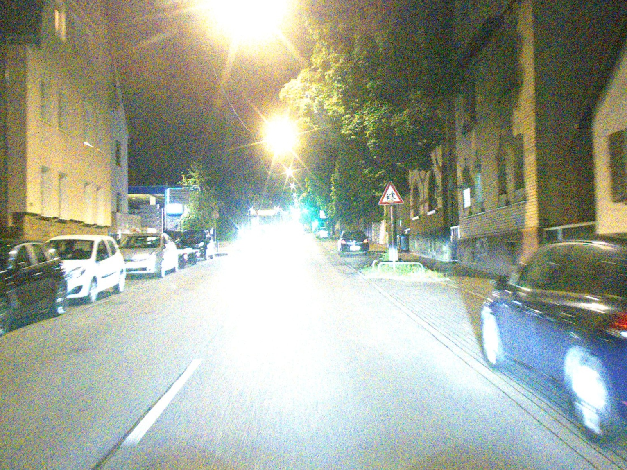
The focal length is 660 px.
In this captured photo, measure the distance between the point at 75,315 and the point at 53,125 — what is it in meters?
12.2

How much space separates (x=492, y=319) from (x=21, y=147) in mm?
17922

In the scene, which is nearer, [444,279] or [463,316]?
[463,316]

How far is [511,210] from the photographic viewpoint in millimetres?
19374

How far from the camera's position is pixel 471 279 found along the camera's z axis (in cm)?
1852

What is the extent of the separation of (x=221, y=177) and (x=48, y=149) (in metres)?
45.6

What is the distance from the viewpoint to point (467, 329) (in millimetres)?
10271

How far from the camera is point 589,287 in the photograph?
17.1 feet

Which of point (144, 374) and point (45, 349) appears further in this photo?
point (45, 349)

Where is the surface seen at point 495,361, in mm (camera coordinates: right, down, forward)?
(2088, 1383, 7556)

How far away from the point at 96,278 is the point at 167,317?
3631 millimetres

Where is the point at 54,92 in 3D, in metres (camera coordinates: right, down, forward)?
(-9.10, -4.77, 23.32)

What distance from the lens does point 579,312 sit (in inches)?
204

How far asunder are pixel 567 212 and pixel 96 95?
20.1 meters

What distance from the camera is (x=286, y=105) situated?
74.0ft

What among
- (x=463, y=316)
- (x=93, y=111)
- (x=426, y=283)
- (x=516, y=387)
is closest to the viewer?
(x=516, y=387)

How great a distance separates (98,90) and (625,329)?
27222 millimetres

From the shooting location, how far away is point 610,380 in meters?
4.68

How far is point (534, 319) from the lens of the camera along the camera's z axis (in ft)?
20.0

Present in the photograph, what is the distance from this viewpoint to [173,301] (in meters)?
15.2

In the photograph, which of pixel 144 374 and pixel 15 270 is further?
pixel 15 270

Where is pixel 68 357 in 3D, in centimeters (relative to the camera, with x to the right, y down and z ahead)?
(-319, 151, 865)

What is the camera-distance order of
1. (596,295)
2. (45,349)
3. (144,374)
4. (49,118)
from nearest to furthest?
1. (596,295)
2. (144,374)
3. (45,349)
4. (49,118)
